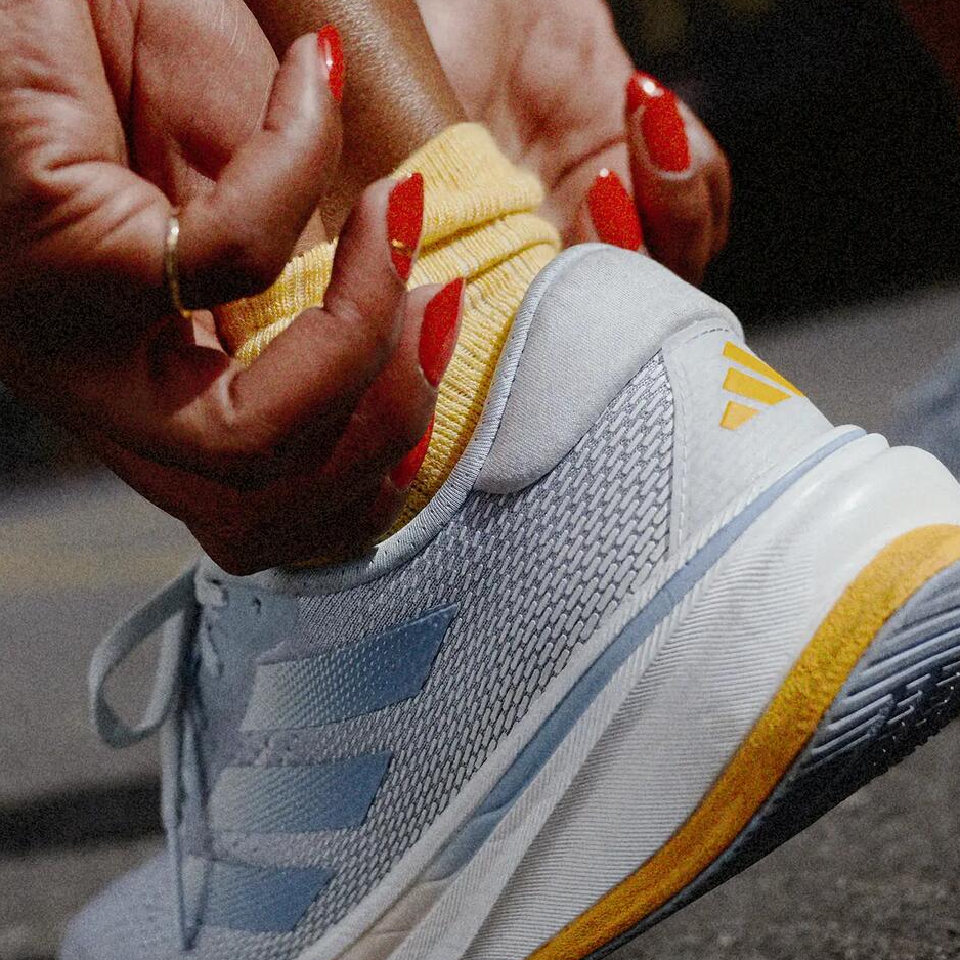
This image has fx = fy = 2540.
Q1. What would you say the width of the shoe lace loop is? Use cm.
A1. 2.3 cm

Q2. At what distance from the camera does the white midsole near <543, 823> appear? Use cm.
A2. 55.1 cm

